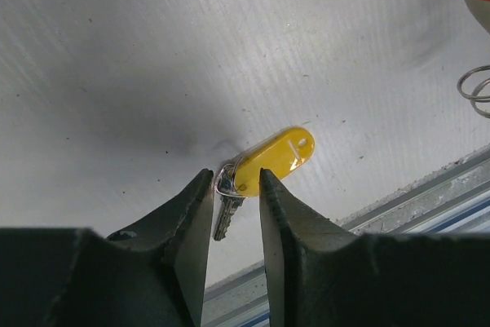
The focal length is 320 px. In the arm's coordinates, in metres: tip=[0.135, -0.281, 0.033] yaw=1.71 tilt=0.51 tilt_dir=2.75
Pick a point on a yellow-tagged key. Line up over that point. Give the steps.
Yellow-tagged key: at (284, 152)
Where the gripper would land: (229, 156)
Gap right in the image ≈ 0.029 m
Gap up in the image ≈ 0.001 m
Image right, in the arm's axes = (cos(yaw), sin(yaw)) = (cos(1.71), sin(1.71)) = (-0.139, 0.990)
Image up, in the arm's axes = (-sin(yaw), cos(yaw)) = (-0.990, -0.139)
Move = gap right × image right + gap up × image up = 0.029 × (-0.139, 0.990) + 0.001 × (-0.990, -0.139) = (-0.005, 0.029) m
New position = tip + move = (0.135, -0.281) + (-0.005, 0.029) = (0.130, -0.252) m
Distance to move = √((-0.005)² + 0.029²) = 0.029 m
Lined up to begin with (within 0.02 m)? 0.029 ≥ 0.02, so no
